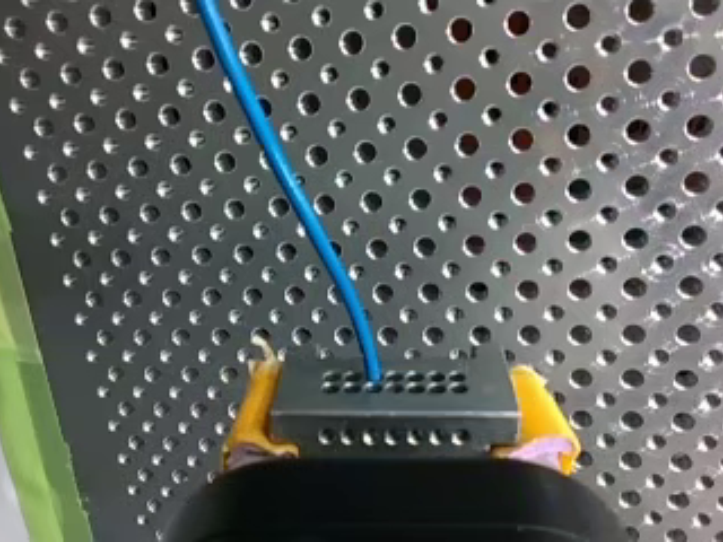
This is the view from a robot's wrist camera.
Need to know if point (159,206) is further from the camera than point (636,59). yes
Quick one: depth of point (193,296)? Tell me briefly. The z-distance from the camera to point (193,296) is 31.4cm.
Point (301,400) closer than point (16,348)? yes
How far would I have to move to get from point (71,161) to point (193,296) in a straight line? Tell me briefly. Point (71,161) and point (193,296) sit about 7.8cm from each other.
